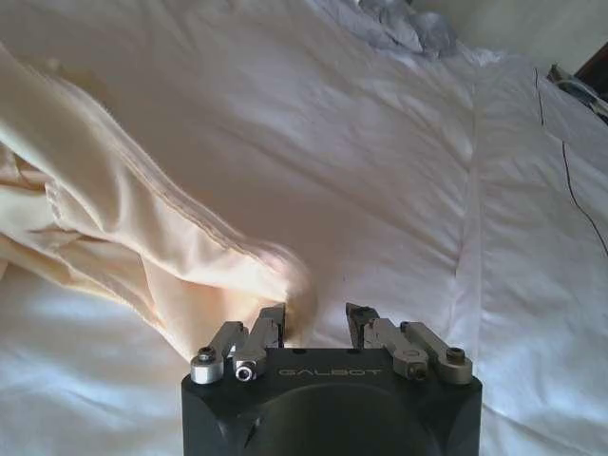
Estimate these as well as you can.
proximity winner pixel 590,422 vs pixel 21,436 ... pixel 21,436
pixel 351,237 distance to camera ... 40.7 cm
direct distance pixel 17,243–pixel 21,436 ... 12.4 cm
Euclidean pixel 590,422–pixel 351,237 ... 26.7 cm
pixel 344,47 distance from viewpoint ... 77.5 cm
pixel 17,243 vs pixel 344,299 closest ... pixel 17,243
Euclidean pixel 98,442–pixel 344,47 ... 78.3 cm
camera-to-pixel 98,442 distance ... 21.9 cm
